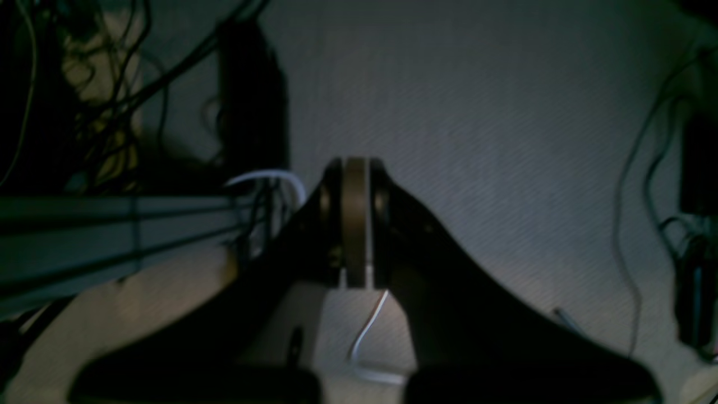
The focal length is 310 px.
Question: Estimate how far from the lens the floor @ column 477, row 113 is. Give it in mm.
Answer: 371 millimetres

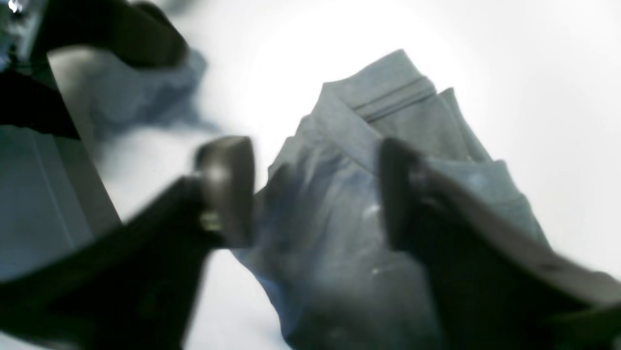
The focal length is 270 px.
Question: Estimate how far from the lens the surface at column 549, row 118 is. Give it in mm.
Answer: 152 millimetres

